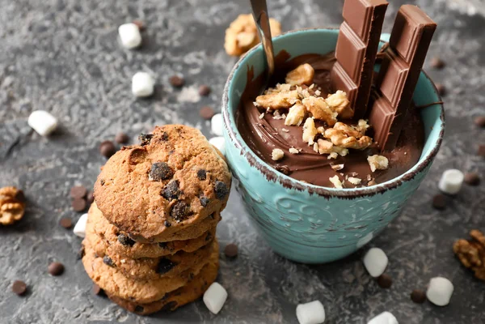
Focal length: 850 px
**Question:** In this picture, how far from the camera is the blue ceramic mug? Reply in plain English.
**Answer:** The blue ceramic mug appears at a camera distance of 34.8 centimeters.

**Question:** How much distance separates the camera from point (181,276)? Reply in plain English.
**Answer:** The camera is separated from point (181,276) by 39.2 centimeters.

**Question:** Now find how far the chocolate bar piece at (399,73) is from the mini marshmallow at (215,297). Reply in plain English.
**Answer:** The real-world distance between the mini marshmallow at (215,297) and the chocolate bar piece at (399,73) is approximately 13.6 centimeters.

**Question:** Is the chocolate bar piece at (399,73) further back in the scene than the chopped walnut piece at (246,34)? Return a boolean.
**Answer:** False

